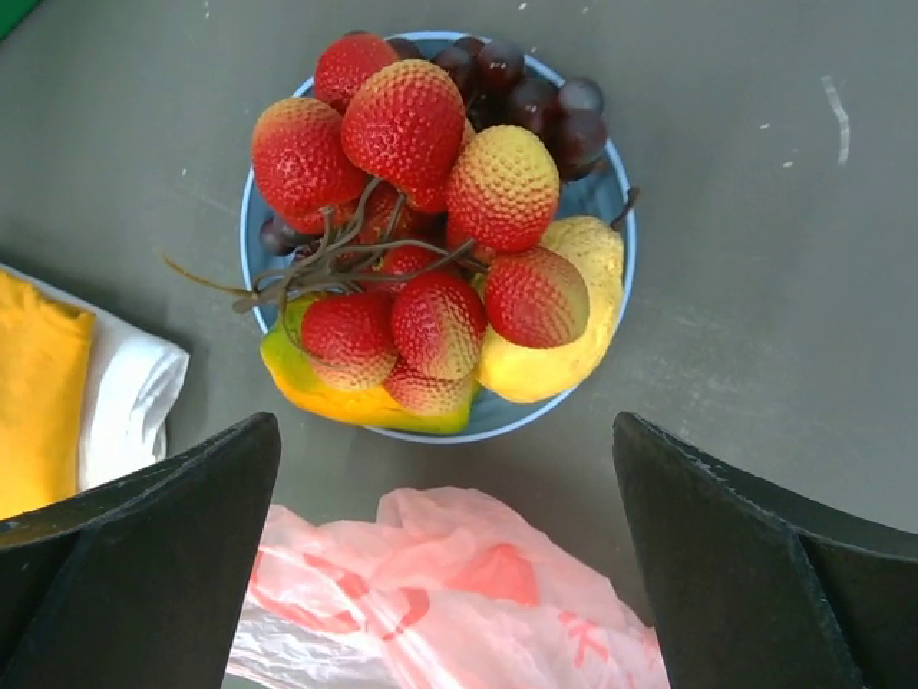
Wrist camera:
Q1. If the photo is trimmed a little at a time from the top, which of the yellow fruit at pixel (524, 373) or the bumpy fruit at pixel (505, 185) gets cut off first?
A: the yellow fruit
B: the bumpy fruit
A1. B

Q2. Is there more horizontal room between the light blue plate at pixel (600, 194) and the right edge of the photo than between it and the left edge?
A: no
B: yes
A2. A

